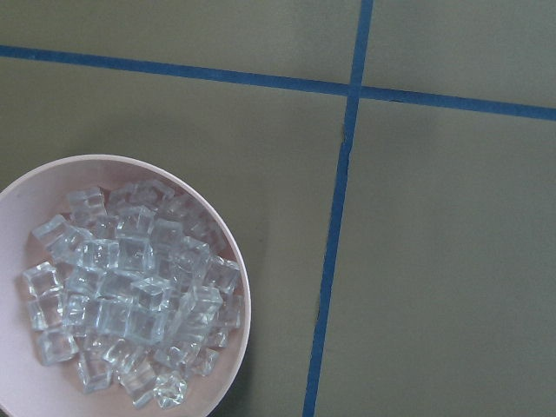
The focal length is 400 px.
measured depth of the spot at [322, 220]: 35 cm
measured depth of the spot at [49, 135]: 36 cm
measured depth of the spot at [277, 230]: 35 cm
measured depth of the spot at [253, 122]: 35 cm
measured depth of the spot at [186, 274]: 30 cm
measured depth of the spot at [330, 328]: 35 cm
